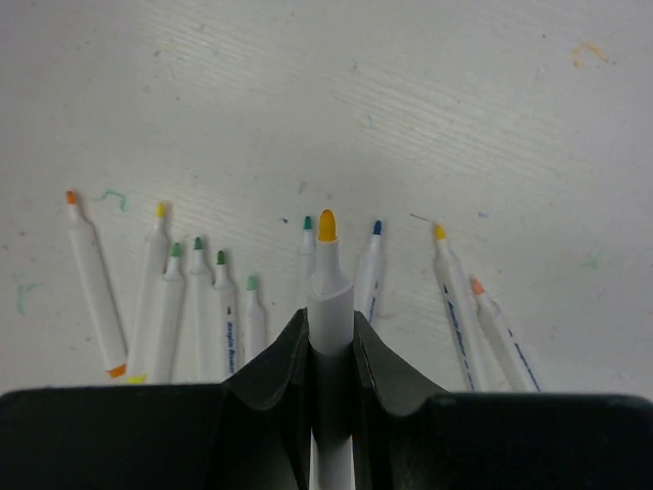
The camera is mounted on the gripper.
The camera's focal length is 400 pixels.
(1) distance from camera to the spot at pixel (70, 370)? A rough figure will do.
Solution: 25 cm.
(2) How much further away from here is the spot at pixel (409, 51) than the spot at pixel (317, 455)? A rough figure will do.
Solution: Just about 8 cm.
(3) Please determine how far apart the spot at pixel (409, 51) and the spot at pixel (552, 133) are. A rough figure will do.
Solution: Looks like 8 cm.
